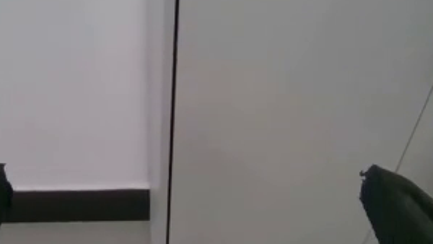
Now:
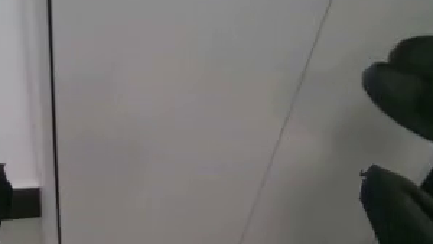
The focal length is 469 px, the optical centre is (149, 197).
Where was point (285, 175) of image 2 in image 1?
[419, 173]
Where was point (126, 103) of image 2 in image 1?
[249, 72]
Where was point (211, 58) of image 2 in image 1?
[343, 26]
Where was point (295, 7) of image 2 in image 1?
out of view
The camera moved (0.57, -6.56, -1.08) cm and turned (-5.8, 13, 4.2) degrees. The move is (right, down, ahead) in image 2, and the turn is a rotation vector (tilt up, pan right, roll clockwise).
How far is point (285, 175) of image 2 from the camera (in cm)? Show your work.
Same point in image 1: (419, 173)
Lens distortion: too large to triangulate
Depth ≈ 52.5 cm
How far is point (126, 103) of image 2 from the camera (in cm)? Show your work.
Same point in image 1: (249, 72)
Lens distortion: small
Without the rotation = (249, 72) rotated by (5.8, -13, -4.2) degrees = (131, 19)
Shift in y = 19 - 103 = -84 px
Pixels from centre = 19 - 197 = -178 px
Depth = (focal length * move down - pixels from centre * move ahead) / shift = (469 * (-6.56) - (-178) * (-1.08)) / (-84) = (-3076.64 - 192.24) / (-84) = -3268.88 / (-84) = 38.9 cm
